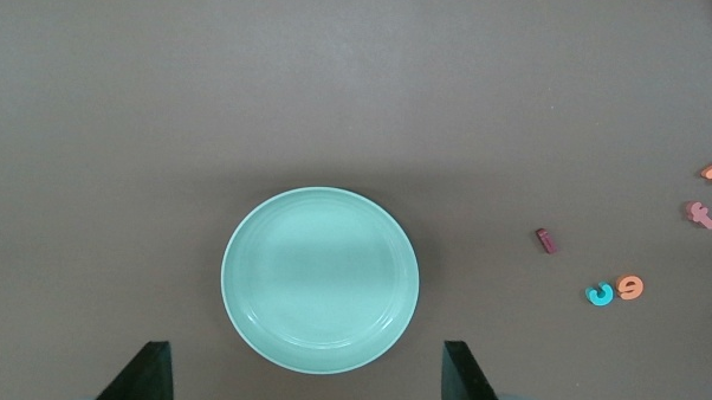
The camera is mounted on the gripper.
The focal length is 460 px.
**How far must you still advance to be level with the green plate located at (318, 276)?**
312 millimetres.

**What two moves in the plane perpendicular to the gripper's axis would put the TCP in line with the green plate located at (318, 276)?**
10 millimetres to the left; 68 millimetres down.

